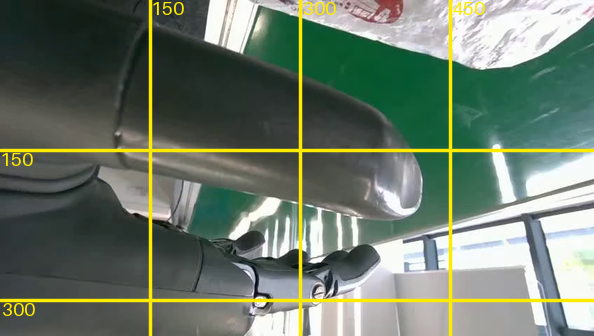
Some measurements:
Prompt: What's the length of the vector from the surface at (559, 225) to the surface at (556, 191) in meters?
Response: It comes to 2.47 meters.

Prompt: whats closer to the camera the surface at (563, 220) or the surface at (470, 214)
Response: The surface at (470, 214) is nearer.

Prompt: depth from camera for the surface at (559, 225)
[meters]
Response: I'd estimate 2.51 meters.

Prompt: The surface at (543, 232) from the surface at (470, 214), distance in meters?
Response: Close to 2.41 meters.

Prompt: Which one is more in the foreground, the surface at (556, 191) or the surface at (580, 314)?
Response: The surface at (556, 191), by the look of it.

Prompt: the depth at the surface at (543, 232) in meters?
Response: Roughly 2.60 meters from the viewpoint.

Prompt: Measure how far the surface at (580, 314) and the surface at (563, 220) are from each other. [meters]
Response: Best guess: 0.72 meters.

